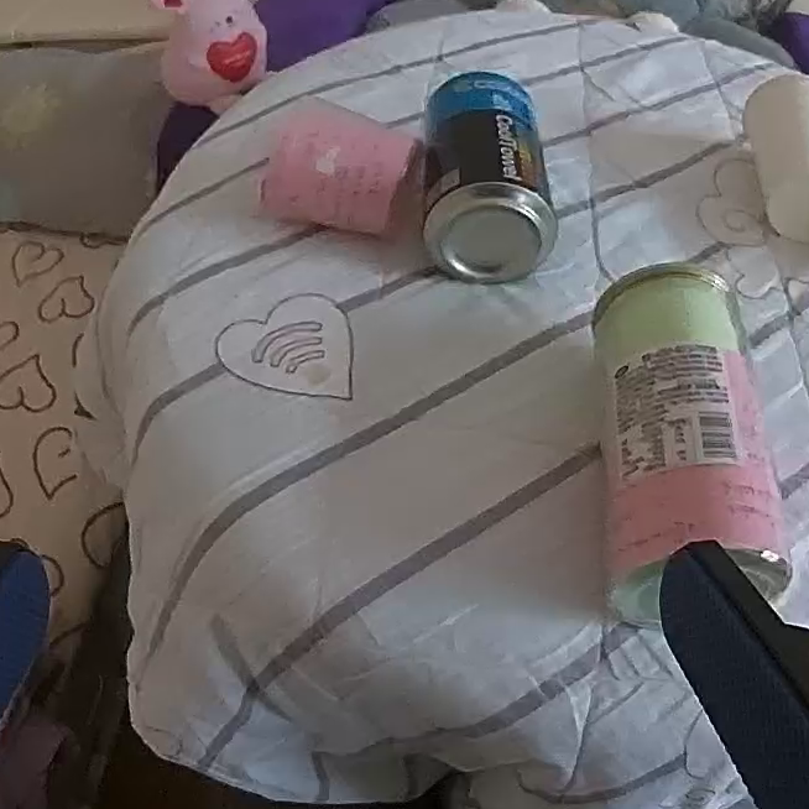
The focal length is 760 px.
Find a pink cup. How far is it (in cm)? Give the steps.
Location: (342, 167)
Opposite edges: (272, 150), (400, 193)
Size in pixels = sqrt((400 - 272)^2 + (193 - 150)^2) = 135 px
Actual size ≈ 6.7 cm
Distance from the camera = focal length * actual size / size in pixels = 760 * 6.7 / 135 = 37.7 cm
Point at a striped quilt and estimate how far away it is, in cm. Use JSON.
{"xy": [349, 447], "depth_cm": 31.4}
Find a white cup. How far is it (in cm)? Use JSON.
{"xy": [796, 129], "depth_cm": 37.5}
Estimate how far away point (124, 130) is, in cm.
102.9
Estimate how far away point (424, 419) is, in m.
0.321
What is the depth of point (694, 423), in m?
0.241
